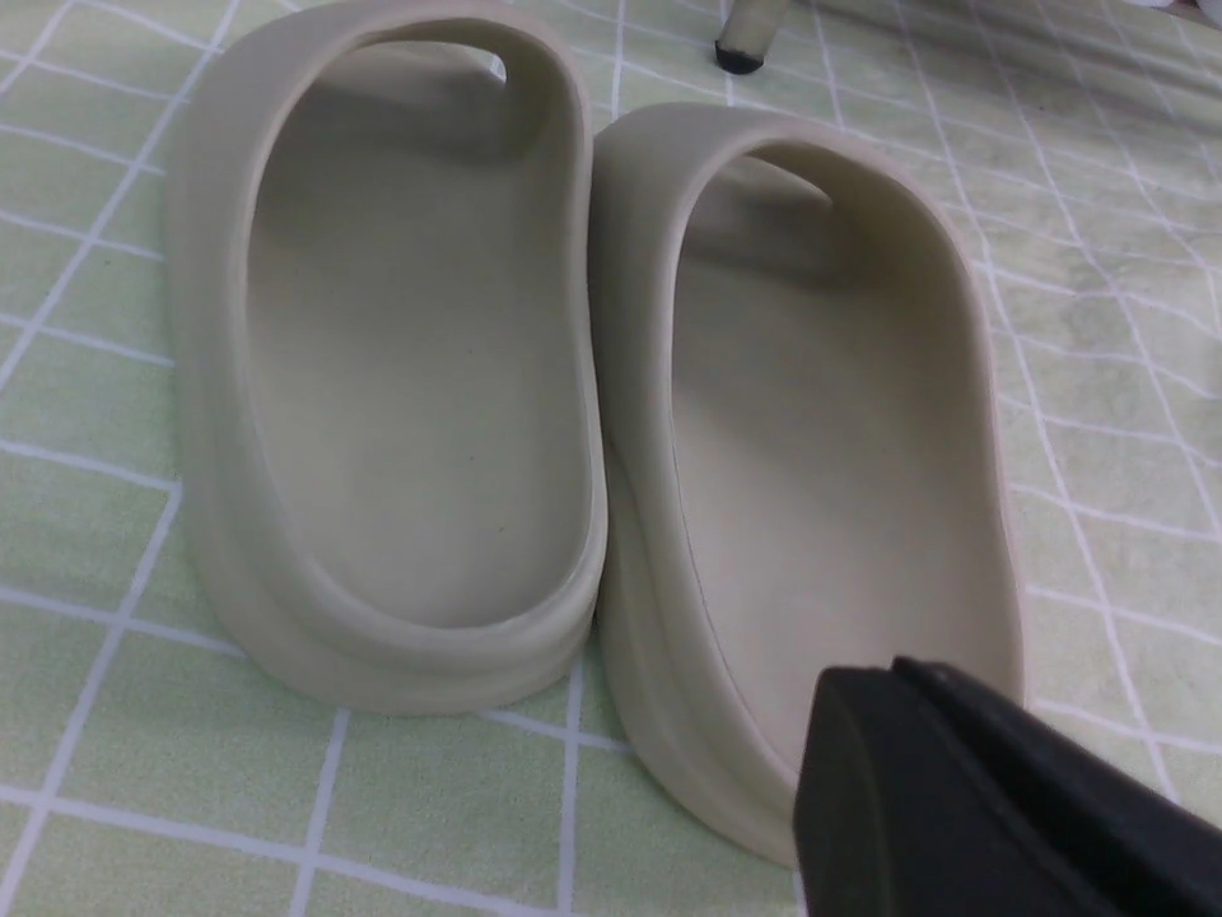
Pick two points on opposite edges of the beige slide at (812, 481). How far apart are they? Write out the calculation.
Physical size ≈ 9.3 cm
Edge pixels: (608, 488), (997, 476)
Size in pixels = √((997 − 608)² + (488 − 476)²) = 389 px
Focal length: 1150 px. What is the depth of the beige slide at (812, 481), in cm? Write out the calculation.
Depth = focal length × physical size / size in pixels = 1150 × 9.3 / 389 = 27.5 cm
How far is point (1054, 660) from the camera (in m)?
0.29
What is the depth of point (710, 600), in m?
0.25
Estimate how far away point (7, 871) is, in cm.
19.3
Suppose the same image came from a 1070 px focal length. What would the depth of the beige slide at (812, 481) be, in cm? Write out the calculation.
Depth = focal length × physical size / size in pixels = 1070 × 9.3 / 389 = 25.6 cm
